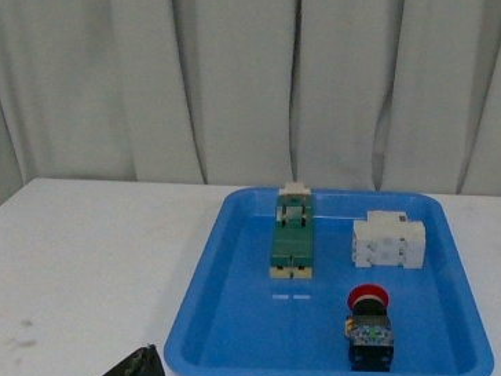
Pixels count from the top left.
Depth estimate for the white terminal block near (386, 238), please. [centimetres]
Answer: 57.6 cm
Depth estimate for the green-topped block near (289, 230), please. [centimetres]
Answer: 59.6 cm
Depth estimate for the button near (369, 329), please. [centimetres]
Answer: 45.3 cm
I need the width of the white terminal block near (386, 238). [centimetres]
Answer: 7.5 cm
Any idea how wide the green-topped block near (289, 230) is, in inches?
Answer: 1.6 in
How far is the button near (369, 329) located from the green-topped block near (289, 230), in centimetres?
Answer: 18.2 cm
